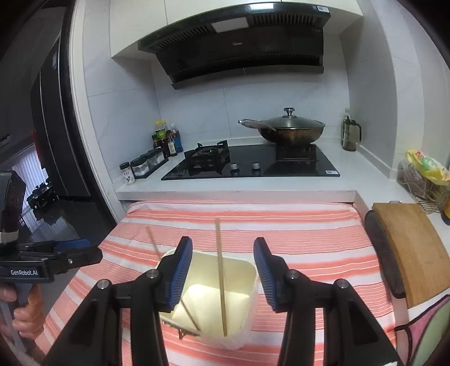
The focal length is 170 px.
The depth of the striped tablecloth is 37.3 centimeters.
